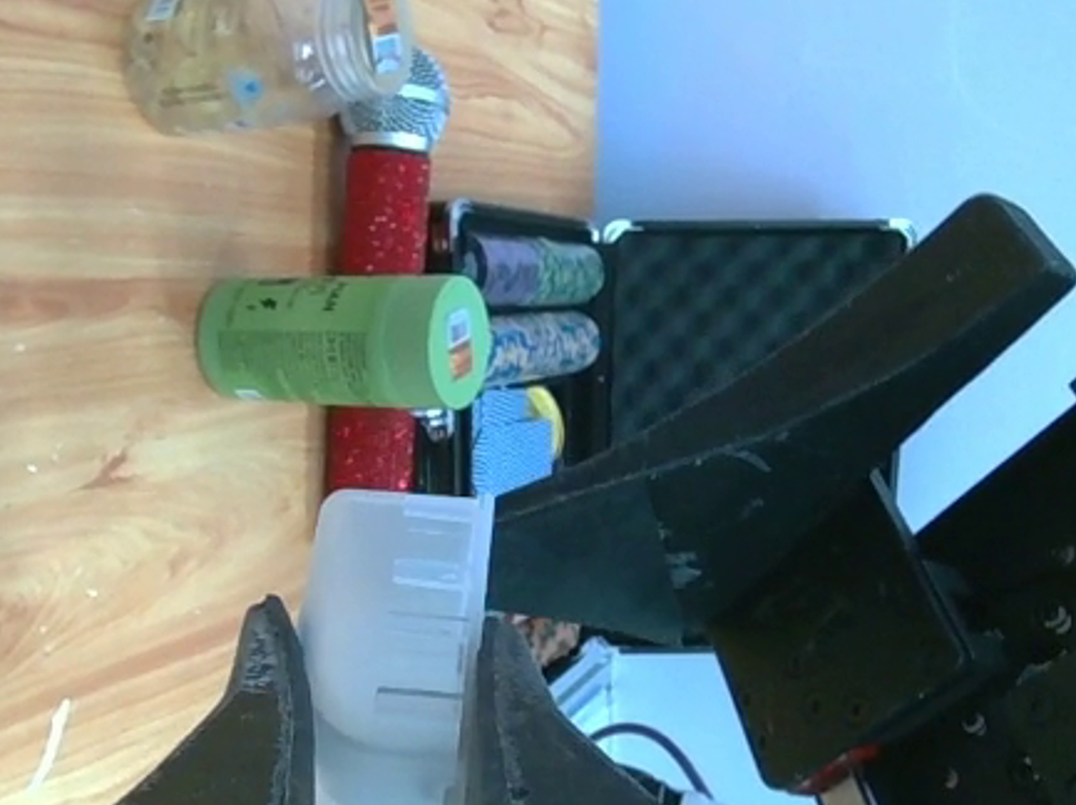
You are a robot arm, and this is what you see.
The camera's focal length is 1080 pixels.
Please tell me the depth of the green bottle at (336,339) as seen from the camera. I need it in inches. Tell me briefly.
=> Relative to the camera, the green bottle at (336,339) sits at a depth of 15.7 inches.
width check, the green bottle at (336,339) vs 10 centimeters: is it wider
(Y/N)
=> N.
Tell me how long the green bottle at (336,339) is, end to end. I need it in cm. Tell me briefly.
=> The longest side of the green bottle at (336,339) is approximately 11.7 centimeters.
